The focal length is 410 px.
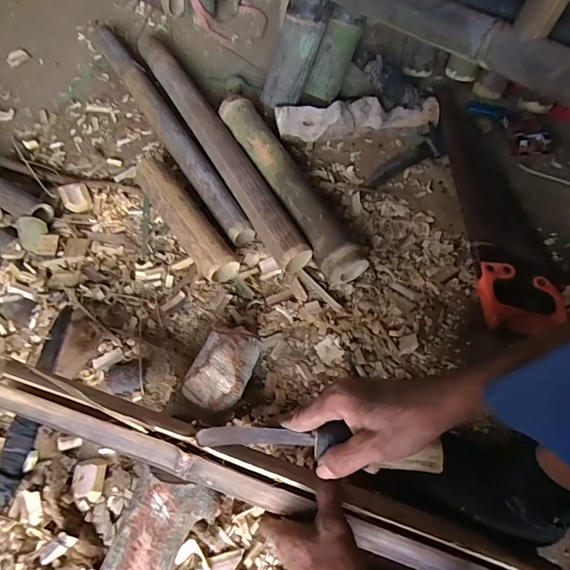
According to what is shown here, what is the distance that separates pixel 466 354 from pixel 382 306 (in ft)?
0.446

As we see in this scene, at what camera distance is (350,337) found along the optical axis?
0.598m

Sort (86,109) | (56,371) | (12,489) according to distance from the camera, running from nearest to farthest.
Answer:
(12,489), (56,371), (86,109)

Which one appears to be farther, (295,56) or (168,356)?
(295,56)

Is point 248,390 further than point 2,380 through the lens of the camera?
Yes

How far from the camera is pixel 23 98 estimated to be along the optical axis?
84.9 centimetres

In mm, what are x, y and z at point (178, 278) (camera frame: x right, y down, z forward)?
(-169, -10, 646)

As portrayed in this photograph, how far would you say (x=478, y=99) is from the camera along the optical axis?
2.717 feet

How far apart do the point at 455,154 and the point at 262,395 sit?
0.555m

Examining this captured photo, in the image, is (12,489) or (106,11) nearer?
(12,489)

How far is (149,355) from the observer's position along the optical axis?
0.588m

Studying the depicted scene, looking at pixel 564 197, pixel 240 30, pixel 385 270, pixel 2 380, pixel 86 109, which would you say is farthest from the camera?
pixel 240 30

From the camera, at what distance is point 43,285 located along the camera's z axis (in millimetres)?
634

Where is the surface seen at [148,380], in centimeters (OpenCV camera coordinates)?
(-19.2, 13.5, 57.3)

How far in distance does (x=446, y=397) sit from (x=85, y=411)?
37.1 cm

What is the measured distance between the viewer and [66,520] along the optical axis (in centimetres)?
47.2

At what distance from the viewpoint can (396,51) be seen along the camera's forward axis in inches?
36.97

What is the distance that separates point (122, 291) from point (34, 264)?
0.159 m

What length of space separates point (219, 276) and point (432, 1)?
521mm

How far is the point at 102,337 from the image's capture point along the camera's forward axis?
591 millimetres

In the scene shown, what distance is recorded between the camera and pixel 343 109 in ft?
2.436

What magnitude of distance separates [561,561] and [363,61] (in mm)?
879

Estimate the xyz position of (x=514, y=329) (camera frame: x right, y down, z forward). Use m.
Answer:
(0.331, 0.064, 0.587)
